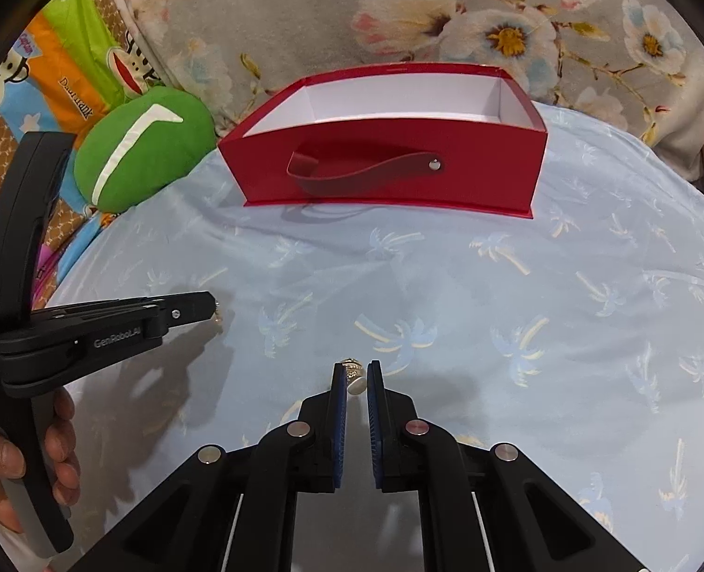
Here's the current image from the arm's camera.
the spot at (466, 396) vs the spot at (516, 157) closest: The spot at (466, 396)
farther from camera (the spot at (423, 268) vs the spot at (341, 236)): The spot at (341, 236)
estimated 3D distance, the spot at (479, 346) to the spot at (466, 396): 1.3 in
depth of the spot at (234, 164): 11.3 in
